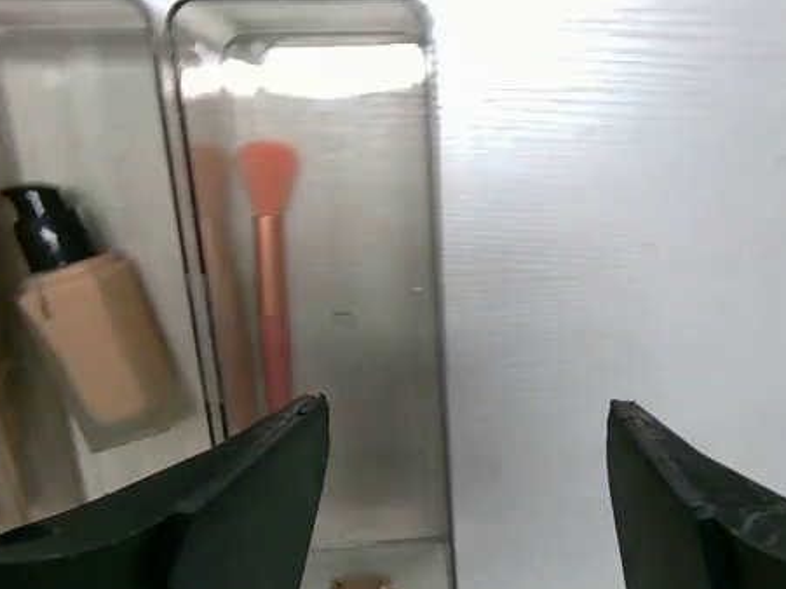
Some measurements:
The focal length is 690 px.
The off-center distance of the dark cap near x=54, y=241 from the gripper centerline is 0.151 m to the left.
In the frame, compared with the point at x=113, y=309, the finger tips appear lower.
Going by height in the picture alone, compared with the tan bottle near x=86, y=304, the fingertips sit lower.
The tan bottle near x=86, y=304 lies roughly 0.171 m from the fingertips.
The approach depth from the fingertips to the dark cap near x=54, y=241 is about 0.098 m.
